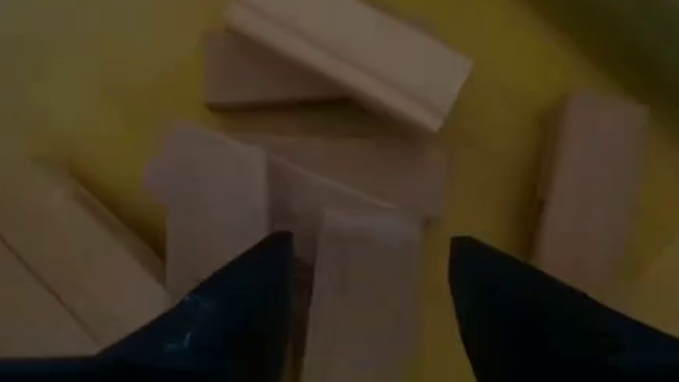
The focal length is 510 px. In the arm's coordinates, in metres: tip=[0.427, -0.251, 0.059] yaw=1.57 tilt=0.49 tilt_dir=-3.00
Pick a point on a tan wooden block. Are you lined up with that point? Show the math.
Tan wooden block: at (359, 304)
Where the gripper would land: (375, 246)
Gap right in the image ≈ -0.004 m
Gap up in the image ≈ -0.016 m
Image right, in the arm's axes = (cos(yaw), sin(yaw)) = (cos(1.57), sin(1.57)) = (0.001, 1.000)
Image up, in the arm's axes = (-sin(yaw), cos(yaw)) = (-1.000, 0.001)
Move = gap right · image right + gap up · image up = -0.004 · (0.001, 1.000) + (-0.016) · (-1.000, 0.001) = (0.016, -0.004) m
Goal = tip + move = (0.427, -0.251) + (0.016, -0.004) = (0.443, -0.255) m
Length of the move = √(0.016² + (-0.004)²) = 0.016 m
Lined up (within 0.02 m)? 0.016 < 0.02, so yes
